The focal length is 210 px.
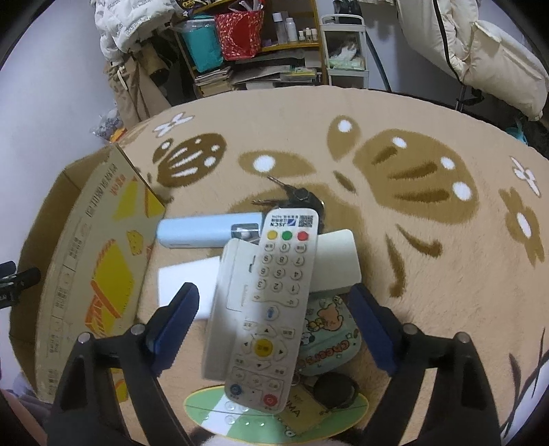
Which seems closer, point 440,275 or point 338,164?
point 440,275

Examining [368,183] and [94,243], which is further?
[368,183]

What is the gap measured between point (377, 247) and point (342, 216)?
44 millimetres

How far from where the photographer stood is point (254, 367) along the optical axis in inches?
4.34

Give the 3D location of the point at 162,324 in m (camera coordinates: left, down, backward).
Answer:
(0.045, 0.039, -0.070)

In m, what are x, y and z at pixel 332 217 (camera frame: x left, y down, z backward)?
(-0.056, -0.010, -0.194)

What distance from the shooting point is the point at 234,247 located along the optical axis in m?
0.16

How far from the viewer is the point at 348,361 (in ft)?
0.42

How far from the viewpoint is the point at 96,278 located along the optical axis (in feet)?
0.45

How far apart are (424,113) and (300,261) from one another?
1.200 feet

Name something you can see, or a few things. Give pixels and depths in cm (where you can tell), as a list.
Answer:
- white flat box (178, 284)
- white remote (278, 302): 13.0 cm
- cartoon pouch (329, 336): 12.4 cm
- cream padded chair (494, 58)
- green-yellow disc (219, 414)
- light blue case (205, 233): 18.7 cm

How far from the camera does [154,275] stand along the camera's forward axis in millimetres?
200

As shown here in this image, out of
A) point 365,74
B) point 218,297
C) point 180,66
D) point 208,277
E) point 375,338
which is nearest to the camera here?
point 375,338

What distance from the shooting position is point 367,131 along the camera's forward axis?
0.25 metres

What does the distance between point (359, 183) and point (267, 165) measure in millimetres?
110

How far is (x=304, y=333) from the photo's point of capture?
13.0 centimetres

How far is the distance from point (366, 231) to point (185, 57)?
1205mm

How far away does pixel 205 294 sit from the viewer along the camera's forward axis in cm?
15.6
